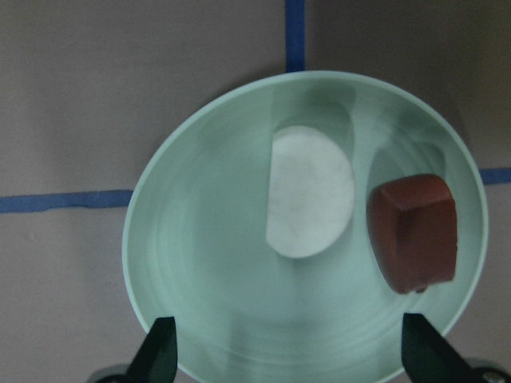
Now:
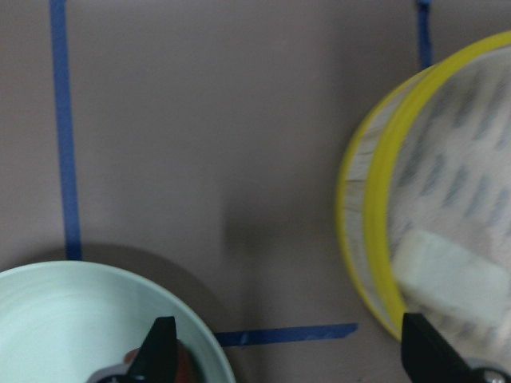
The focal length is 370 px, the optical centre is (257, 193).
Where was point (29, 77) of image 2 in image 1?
out of view
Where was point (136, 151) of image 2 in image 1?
out of view
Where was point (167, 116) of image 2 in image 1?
out of view
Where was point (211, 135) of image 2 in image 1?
out of view
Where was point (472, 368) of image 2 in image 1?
on the gripper
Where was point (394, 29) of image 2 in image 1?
out of view
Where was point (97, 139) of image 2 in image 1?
out of view
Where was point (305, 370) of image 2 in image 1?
out of view
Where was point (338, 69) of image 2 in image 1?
out of view
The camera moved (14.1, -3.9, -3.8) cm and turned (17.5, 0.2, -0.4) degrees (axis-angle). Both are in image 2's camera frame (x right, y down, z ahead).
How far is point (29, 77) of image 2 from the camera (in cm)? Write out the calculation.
Match in image 1: out of view, so can't triangulate
Depth ≈ 23.6 cm
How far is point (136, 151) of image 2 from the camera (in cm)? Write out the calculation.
Match in image 1: out of view, so can't triangulate
Depth ≈ 24.3 cm
